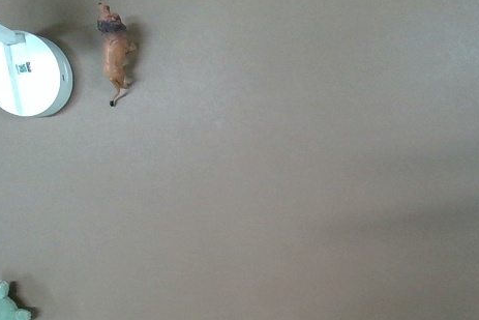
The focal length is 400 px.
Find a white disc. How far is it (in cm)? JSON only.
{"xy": [27, 76], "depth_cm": 57.5}
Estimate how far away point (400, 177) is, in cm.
61.1
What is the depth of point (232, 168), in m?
0.620
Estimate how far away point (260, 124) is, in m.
0.603
